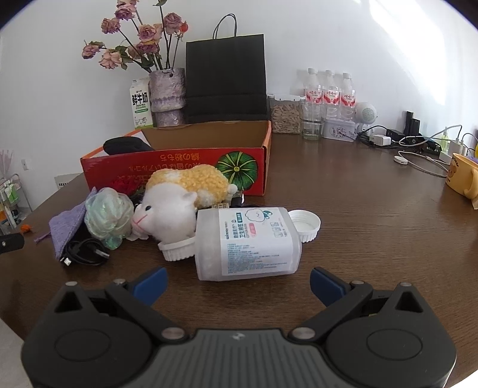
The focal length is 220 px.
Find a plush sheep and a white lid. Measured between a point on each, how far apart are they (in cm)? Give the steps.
Plush sheep: pixel (203, 179), depth ≈ 25.3 cm
White lid: pixel (306, 221), depth ≈ 23.3 cm
Gap across the image ≈ 12.4 cm
Depth gap = 25.3 − 23.3 = 2.0 cm
Distance = √(gap across the image² + depth gap²) = √(12.4² + 2.0²) = 12.6 cm
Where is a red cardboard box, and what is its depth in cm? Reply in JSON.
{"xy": [248, 139], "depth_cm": 48.7}
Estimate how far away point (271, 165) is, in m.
0.415
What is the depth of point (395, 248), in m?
0.208
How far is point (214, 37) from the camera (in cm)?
57.2
